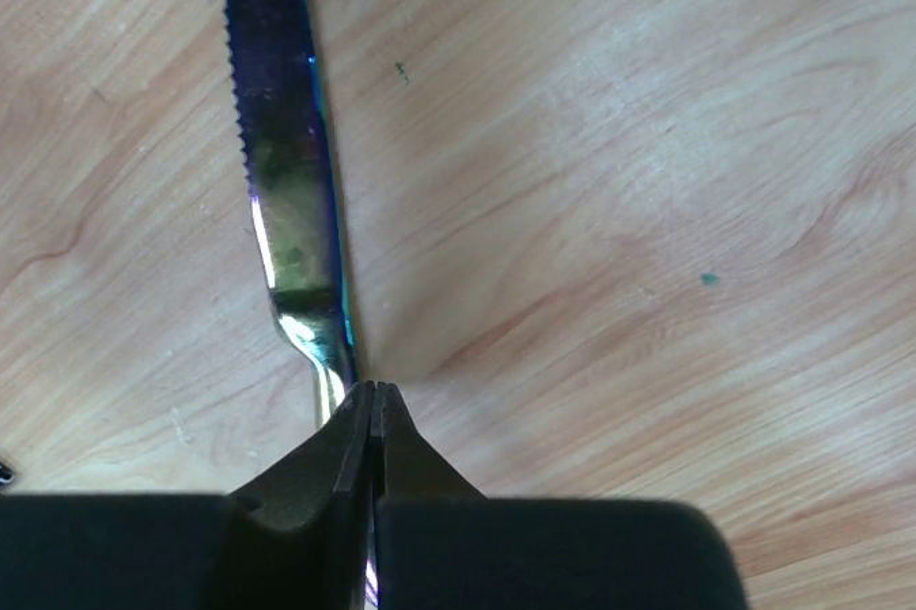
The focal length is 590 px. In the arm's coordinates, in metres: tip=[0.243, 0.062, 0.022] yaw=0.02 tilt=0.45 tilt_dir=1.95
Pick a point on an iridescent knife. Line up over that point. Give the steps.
Iridescent knife: pixel (298, 230)
Spot straight below the gripper: (382, 382)
Error right in the image ≈ -0.018 m
Error up in the image ≈ 0.042 m
Image right, in the arm's axes = (cos(yaw), sin(yaw)) = (cos(0.02), sin(0.02)) = (1.000, 0.020)
Image up, in the arm's axes = (-sin(yaw), cos(yaw)) = (-0.020, 1.000)
Move = error right × image right + error up × image up = -0.018 × (1.000, 0.020) + 0.042 × (-0.020, 1.000) = (-0.019, 0.042) m
Goal = tip + move = (0.243, 0.062) + (-0.019, 0.042) = (0.224, 0.104) m
Length of the move = √((-0.019)² + 0.042²) = 0.046 m
Lined up before moving (within 0.02 m)? 0.046 ≥ 0.02, so no
